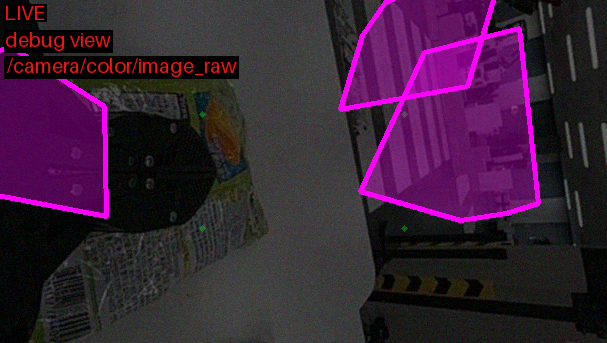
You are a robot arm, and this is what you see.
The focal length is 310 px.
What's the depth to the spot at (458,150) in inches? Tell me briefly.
The camera is 242.8 inches from the spot at (458,150).
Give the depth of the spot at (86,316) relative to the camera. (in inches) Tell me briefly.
That's 6.3 inches.
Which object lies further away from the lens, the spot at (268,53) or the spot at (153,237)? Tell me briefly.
It would be the spot at (268,53).
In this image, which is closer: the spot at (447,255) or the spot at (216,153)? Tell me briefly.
the spot at (216,153)
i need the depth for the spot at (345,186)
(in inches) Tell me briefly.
Its depth is about 20.9 inches.
